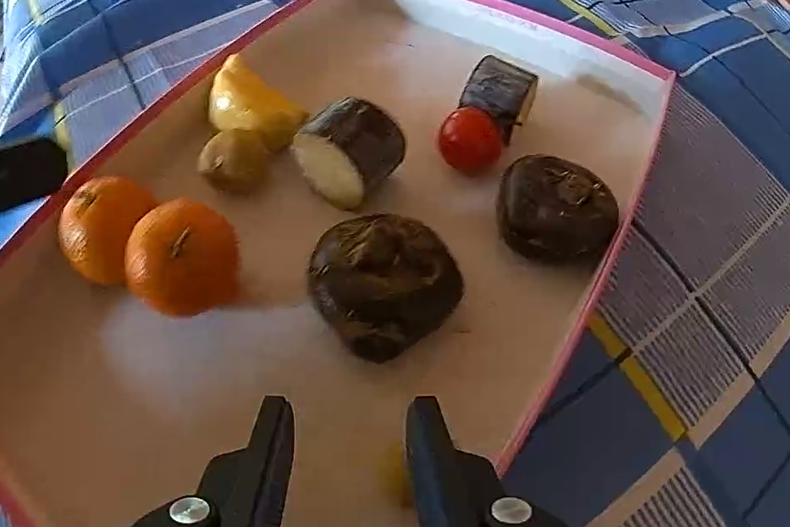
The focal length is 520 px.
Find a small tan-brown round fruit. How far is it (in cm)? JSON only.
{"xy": [234, 160], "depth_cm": 19.6}
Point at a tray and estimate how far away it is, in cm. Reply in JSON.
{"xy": [89, 408], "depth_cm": 16.7}
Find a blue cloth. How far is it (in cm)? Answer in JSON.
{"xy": [785, 393], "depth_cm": 15.1}
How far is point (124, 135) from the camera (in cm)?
20.3
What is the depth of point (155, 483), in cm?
15.1
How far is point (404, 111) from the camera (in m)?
0.233
